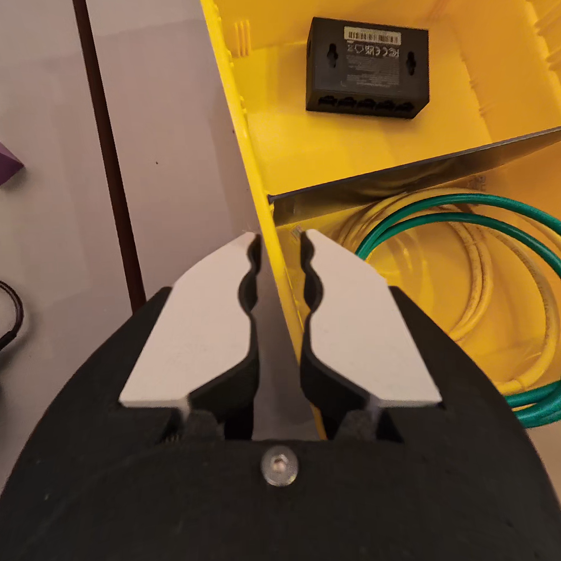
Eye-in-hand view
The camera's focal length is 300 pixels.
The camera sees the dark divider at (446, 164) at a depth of 15.6cm.
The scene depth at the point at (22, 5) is 20.7cm.
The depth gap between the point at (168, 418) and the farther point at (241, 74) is 14.2cm.
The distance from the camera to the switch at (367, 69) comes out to 19.0cm.
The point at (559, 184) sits 18.5cm from the camera.
